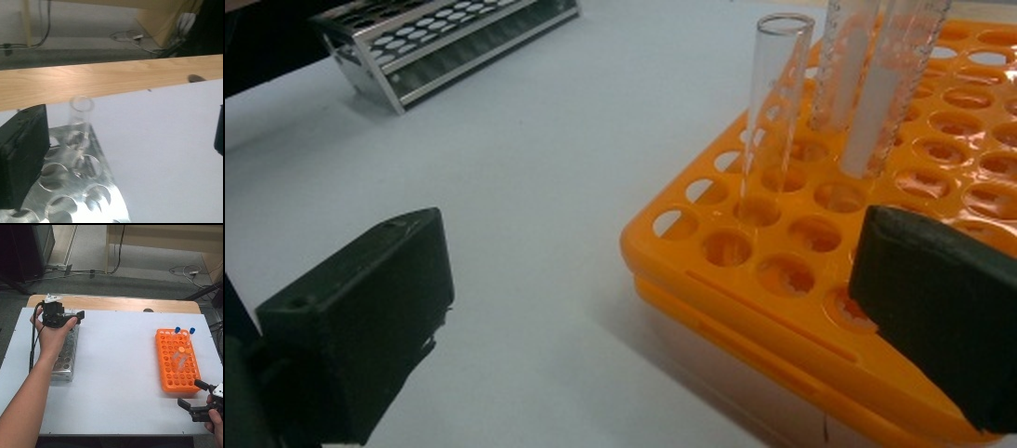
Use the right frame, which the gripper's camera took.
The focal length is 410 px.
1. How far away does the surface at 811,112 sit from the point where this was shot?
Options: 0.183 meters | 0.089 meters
0.183 meters
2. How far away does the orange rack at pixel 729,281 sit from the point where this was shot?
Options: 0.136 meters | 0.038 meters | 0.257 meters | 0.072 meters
0.136 meters
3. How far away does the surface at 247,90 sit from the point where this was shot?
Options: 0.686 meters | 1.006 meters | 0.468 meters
0.468 meters
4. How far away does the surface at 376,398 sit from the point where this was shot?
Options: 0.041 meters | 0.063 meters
0.063 meters
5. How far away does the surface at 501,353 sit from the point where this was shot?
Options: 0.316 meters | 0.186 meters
0.186 meters
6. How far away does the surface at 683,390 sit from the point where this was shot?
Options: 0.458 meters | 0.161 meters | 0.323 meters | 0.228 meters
0.161 meters
